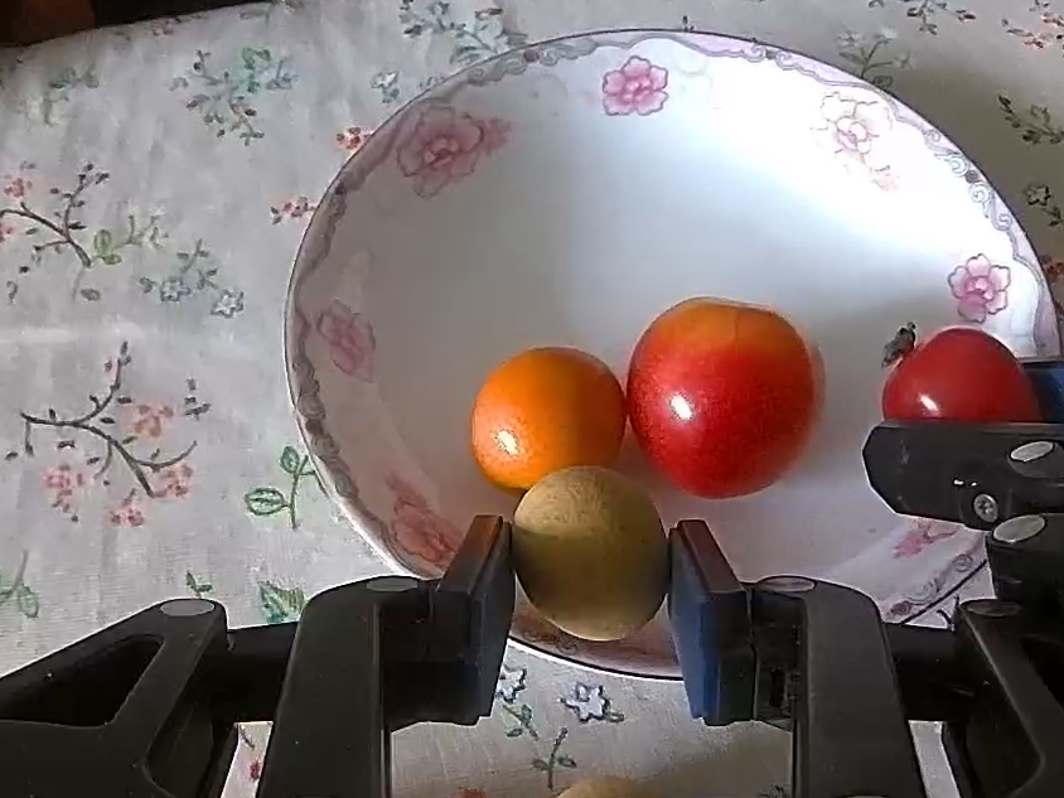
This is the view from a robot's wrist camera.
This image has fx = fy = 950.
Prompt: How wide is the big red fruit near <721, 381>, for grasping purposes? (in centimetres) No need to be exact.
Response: 4 centimetres

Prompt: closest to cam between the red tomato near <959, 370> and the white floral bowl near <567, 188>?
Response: the red tomato

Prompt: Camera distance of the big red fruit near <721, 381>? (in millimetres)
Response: 189 millimetres

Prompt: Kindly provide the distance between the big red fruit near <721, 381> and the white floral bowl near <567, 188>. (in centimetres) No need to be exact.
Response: 9 centimetres

